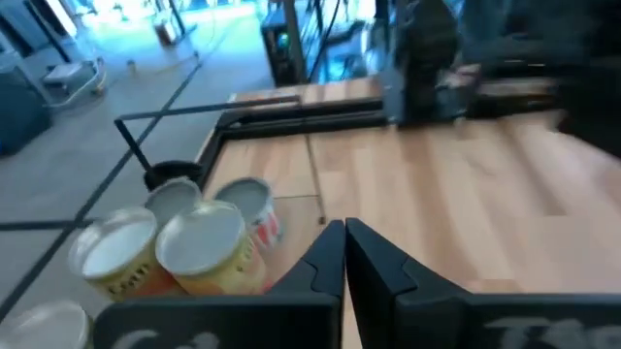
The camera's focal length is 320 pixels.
### In this picture, how far from the camera is point <100, 135>?
About 92.4 inches.

### Camera-to-point <464, 108> range?
About 19.7 inches.

### Point <120, 36> and point <288, 66>: which of them is farther from the lens?
Point <120, 36>.

### Give me the depth of point <480, 283>.
About 12.2 inches.

### What is the distance between the camera and point <390, 269>?
About 2.7 inches.

### In this picture, how far from the camera is point <603, 203>?
About 14.1 inches.

